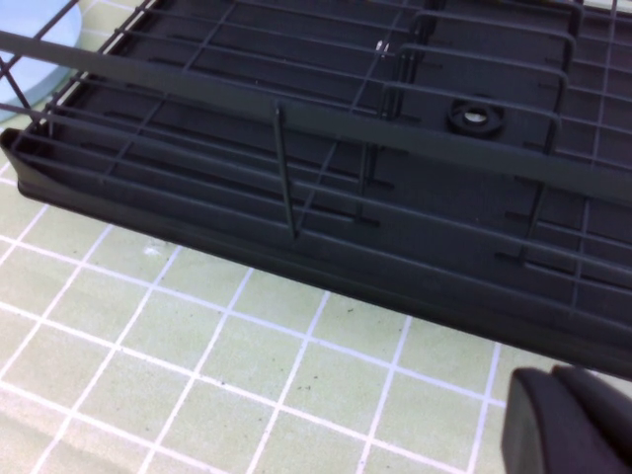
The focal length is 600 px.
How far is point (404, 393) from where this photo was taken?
30.1 cm

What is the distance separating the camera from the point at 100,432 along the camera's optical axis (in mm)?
298

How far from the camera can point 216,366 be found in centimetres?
31.3

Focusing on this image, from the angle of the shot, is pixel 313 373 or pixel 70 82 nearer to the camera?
pixel 313 373

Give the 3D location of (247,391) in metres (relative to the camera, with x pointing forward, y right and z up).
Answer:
(0.305, -0.034, -0.072)

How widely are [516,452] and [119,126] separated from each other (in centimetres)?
35.3

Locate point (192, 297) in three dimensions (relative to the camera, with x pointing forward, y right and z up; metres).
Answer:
(0.336, -0.068, -0.027)

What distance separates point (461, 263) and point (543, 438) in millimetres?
245

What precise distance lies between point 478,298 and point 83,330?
212 millimetres

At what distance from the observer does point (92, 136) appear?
0.392 meters

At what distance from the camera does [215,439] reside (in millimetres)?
293

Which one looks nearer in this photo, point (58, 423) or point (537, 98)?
point (58, 423)

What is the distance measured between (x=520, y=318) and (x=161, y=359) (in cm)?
18.6

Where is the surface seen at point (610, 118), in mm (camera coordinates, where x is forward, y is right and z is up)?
(383, 187, 83)

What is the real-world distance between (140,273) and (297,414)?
0.124 m

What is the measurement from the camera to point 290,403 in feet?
0.987

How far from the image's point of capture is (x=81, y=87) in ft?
1.368

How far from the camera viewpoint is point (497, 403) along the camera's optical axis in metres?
0.297

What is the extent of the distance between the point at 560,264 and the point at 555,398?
0.244 meters

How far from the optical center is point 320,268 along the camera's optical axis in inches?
12.98

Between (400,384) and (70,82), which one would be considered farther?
(70,82)
